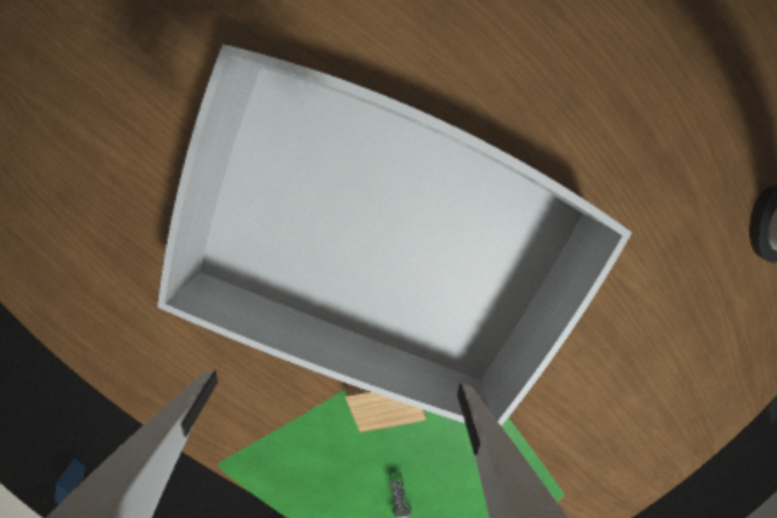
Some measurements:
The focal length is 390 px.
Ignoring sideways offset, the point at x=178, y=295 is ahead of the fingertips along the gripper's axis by 0.171 m.
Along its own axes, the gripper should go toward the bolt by 0.044 m right and 0.329 m down.
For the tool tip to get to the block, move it 0.017 m right, 0.157 m down and 0.186 m forward.
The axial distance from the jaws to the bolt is 0.213 m.
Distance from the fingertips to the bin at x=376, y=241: 0.213 m.
